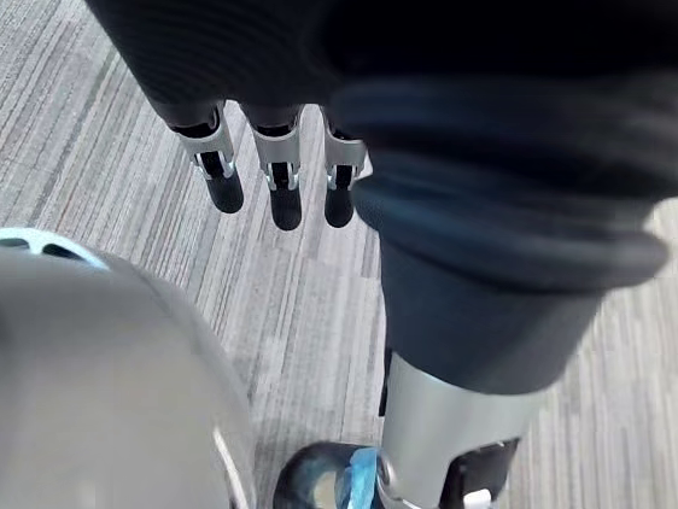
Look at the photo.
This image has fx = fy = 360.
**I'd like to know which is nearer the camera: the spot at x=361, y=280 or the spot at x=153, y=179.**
the spot at x=153, y=179

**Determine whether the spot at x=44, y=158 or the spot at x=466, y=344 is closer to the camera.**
the spot at x=466, y=344

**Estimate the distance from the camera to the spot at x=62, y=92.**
54.8 cm

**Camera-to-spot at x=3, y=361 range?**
12.0 cm

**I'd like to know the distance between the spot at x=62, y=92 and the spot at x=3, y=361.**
58.1 cm

